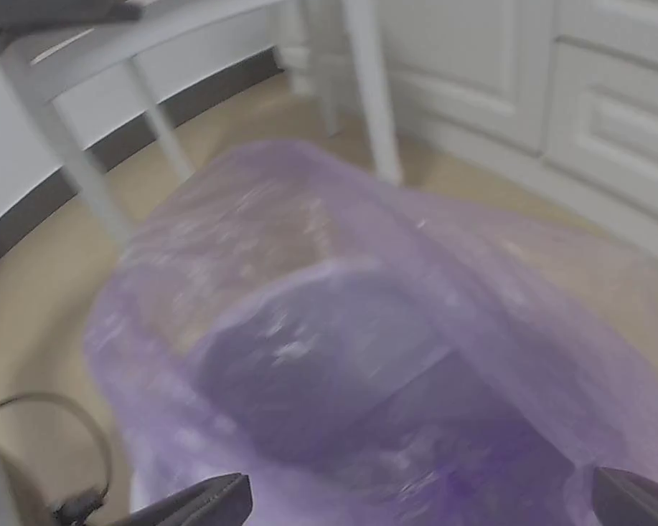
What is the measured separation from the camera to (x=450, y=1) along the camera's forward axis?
0.452 meters

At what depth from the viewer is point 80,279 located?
2.386 ft

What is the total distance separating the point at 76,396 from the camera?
0.523 m

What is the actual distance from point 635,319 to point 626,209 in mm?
161

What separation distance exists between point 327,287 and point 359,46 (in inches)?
11.24

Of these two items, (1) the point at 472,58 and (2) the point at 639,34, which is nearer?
(2) the point at 639,34

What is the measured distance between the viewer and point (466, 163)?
2.112 ft

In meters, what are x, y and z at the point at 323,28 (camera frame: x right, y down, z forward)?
(-0.031, -0.507, 0.748)

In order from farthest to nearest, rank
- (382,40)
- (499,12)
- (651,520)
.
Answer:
(382,40) → (499,12) → (651,520)

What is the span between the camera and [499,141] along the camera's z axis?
54.9 centimetres

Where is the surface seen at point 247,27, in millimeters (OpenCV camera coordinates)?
(-272, -714, 1057)

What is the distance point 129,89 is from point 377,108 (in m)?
0.918

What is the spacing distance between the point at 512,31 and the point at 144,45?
423 millimetres

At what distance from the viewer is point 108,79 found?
0.944 metres

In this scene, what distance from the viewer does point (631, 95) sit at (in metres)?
0.315

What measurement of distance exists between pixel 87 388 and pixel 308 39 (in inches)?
28.12

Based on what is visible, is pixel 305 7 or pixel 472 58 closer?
pixel 472 58

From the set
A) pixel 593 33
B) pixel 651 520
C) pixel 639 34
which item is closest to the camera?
pixel 651 520

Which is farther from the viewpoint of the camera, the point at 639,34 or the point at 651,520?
the point at 639,34

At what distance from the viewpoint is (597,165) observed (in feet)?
1.339

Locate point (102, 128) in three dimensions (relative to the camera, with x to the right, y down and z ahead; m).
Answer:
(-0.665, -0.385, 1.002)

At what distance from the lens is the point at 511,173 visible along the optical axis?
566mm

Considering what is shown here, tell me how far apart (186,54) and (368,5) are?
2.944ft
